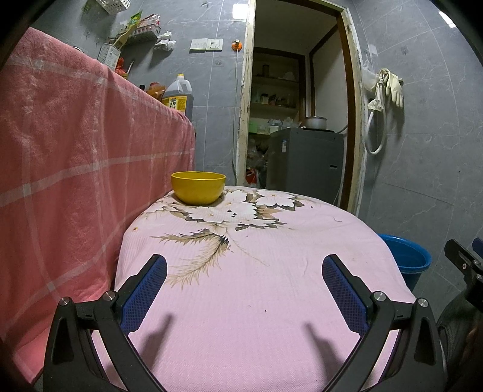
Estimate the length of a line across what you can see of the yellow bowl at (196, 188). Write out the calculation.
Physical size ≈ 12.2 cm
Edges: (173, 188), (223, 188)
Size in the image = 223 − 173 = 50 px
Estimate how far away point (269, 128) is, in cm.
211.5
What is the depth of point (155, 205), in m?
0.357
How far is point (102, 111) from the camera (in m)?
0.158
